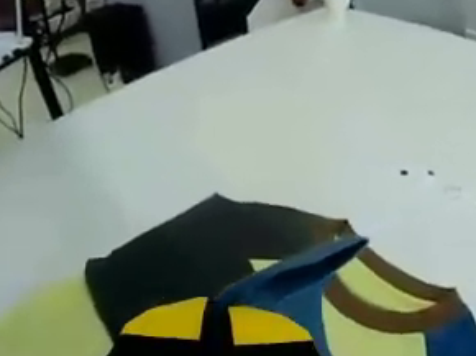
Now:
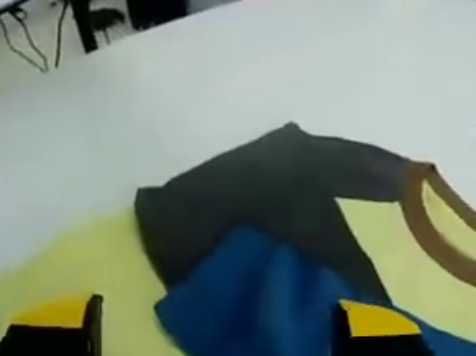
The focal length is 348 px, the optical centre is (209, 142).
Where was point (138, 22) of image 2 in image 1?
[105, 67]
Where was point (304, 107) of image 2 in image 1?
[233, 173]
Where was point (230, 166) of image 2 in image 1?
[162, 238]
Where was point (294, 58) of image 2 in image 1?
[230, 121]
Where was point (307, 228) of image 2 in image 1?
[225, 289]
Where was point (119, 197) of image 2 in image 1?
[71, 266]
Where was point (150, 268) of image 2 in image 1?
[101, 327]
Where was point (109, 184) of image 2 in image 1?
[63, 253]
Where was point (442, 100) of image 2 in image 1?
[369, 150]
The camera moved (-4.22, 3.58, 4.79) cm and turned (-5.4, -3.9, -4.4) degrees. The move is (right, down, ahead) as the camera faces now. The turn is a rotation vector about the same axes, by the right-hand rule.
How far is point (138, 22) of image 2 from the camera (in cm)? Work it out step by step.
Same point in image 1: (105, 67)
Lens distortion: too large to triangulate
Estimated depth ≈ 256.3 cm
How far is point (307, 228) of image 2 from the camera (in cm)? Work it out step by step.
Same point in image 1: (225, 289)
Lens distortion: too large to triangulate
Estimated depth ≈ 21.8 cm
